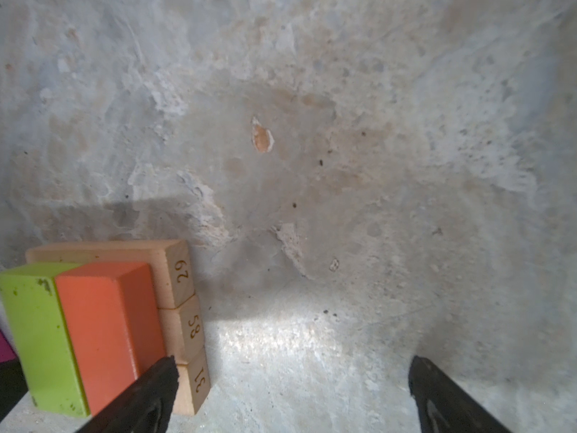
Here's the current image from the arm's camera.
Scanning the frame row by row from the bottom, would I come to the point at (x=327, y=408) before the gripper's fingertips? Yes.
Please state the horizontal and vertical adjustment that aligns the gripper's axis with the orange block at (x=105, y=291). Go 6 centimeters left and 3 centimeters up.
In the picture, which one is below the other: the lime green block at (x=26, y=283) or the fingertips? In the picture, the fingertips are below the lime green block at (x=26, y=283).
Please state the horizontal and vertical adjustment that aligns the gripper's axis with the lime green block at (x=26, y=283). Go 10 centimeters left and 3 centimeters up.
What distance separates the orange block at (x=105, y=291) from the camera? 9 centimeters from the camera.
